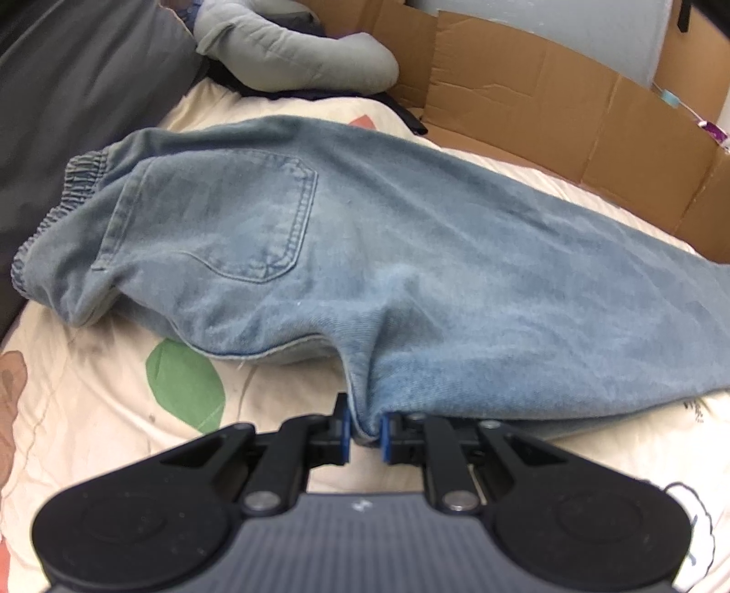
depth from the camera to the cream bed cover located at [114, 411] 17.0 centimetres
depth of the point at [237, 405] 18.5 centimetres
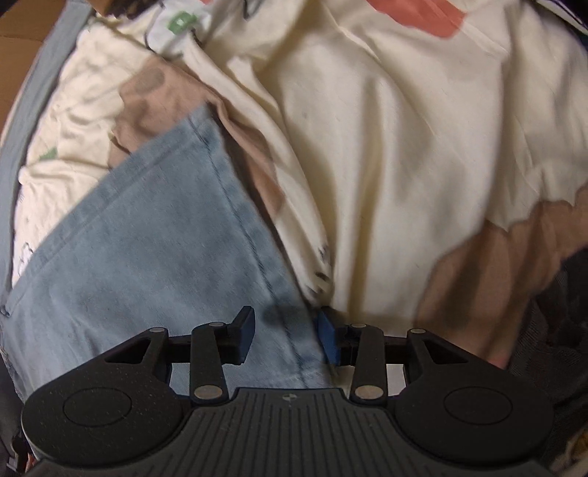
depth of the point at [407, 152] 12.3 centimetres
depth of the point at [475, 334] 11.8 centimetres
